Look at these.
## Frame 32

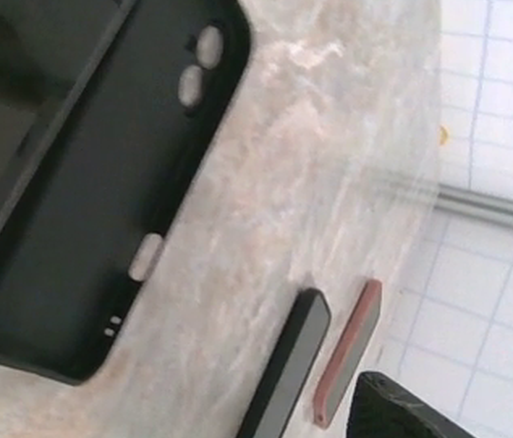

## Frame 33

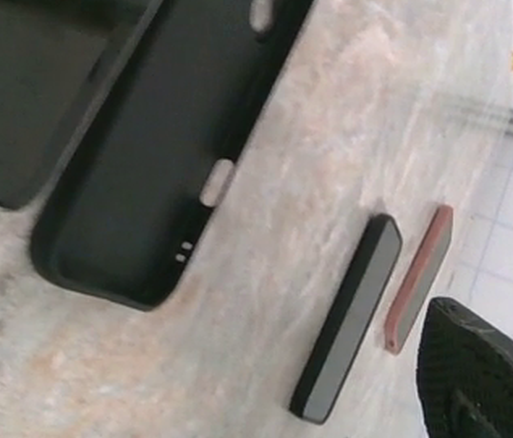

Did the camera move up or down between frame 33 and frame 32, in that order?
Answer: up
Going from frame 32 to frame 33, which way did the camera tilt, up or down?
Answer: down
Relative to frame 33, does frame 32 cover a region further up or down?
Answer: up
